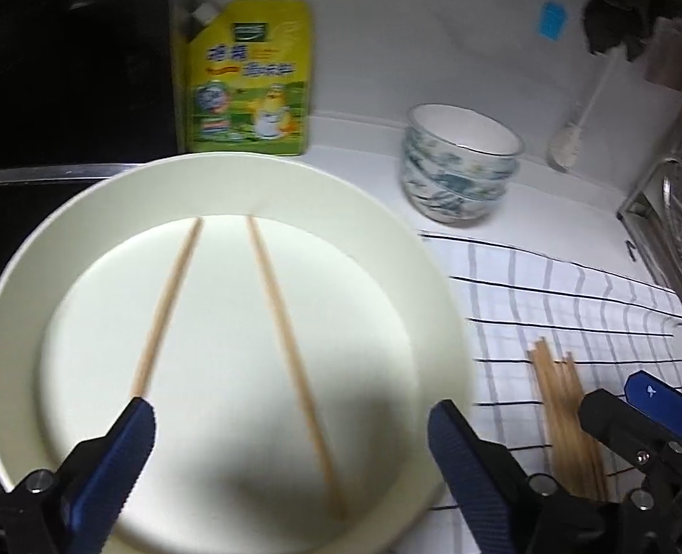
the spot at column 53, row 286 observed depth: 218 millimeters
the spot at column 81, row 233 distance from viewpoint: 234 millimeters
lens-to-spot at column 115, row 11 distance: 229 millimeters
